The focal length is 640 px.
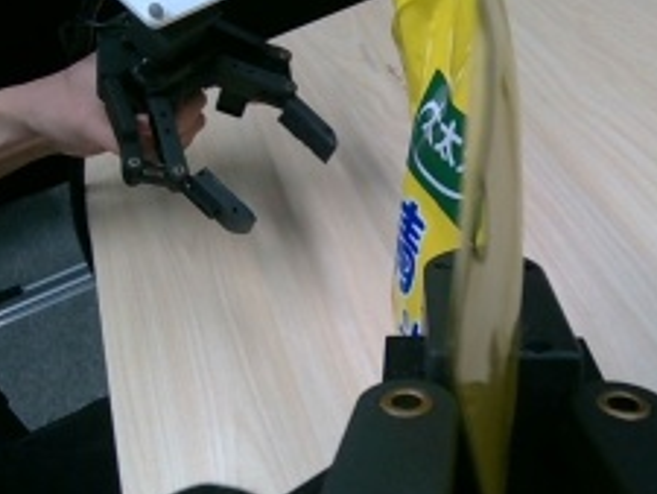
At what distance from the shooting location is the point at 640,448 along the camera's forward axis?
0.059 m

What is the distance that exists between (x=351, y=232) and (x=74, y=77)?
7.53 inches

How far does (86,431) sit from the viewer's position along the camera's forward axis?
1.640 ft

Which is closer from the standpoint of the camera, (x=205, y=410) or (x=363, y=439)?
(x=363, y=439)

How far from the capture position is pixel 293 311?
39.7 centimetres

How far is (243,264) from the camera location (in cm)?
43.3

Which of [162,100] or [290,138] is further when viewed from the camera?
[290,138]

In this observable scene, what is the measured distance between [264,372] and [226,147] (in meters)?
0.212

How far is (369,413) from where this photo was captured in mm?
68

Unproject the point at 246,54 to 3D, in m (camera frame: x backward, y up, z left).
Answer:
(-0.392, 0.116, 0.048)

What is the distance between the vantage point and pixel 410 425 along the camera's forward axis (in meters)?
0.066

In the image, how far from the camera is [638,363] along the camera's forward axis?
1.012 feet

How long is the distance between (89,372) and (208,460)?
1.023 metres

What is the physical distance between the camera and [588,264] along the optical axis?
0.353m

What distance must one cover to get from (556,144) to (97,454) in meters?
0.390

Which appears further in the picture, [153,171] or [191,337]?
[191,337]

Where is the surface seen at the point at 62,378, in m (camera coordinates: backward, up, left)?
(-1.302, -0.255, 0.507)
